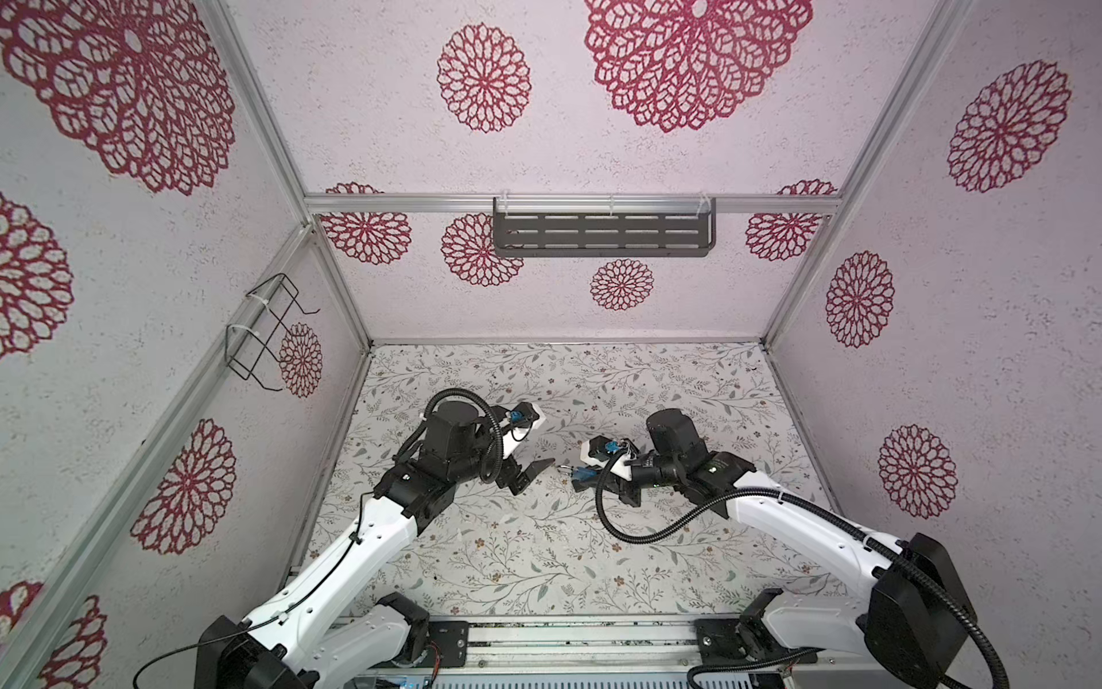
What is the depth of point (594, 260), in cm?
108.6
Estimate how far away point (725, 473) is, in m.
0.59
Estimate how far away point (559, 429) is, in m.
1.05
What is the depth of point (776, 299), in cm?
118.2
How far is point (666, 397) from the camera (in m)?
1.12
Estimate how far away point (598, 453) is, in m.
0.65
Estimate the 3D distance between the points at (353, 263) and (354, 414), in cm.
37.9
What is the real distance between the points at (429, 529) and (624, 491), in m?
0.45
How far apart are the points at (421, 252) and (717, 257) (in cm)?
74.2
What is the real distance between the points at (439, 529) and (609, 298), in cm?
72.8
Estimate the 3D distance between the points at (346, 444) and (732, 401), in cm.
97.0
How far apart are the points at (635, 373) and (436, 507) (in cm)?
75.2
